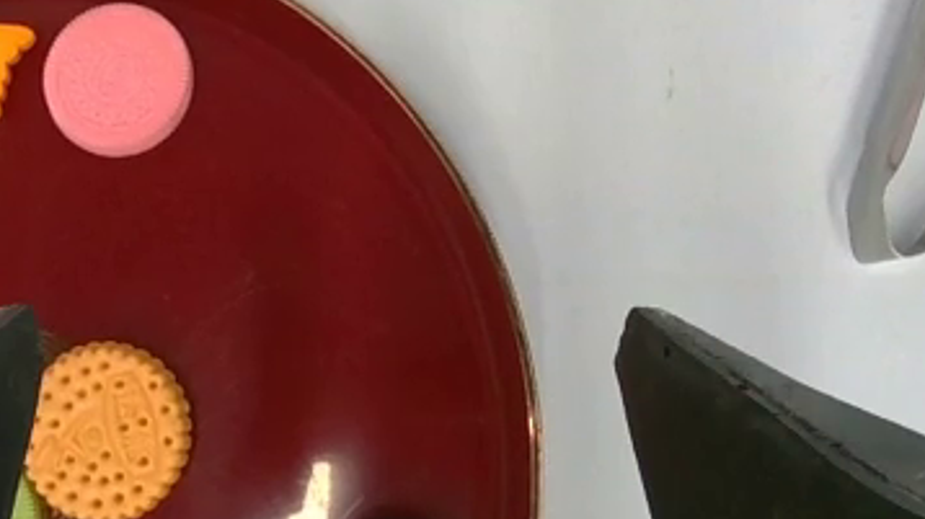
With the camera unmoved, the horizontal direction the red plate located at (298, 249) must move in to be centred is right.
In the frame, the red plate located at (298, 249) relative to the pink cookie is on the right.
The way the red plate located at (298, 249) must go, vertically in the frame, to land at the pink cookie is up.
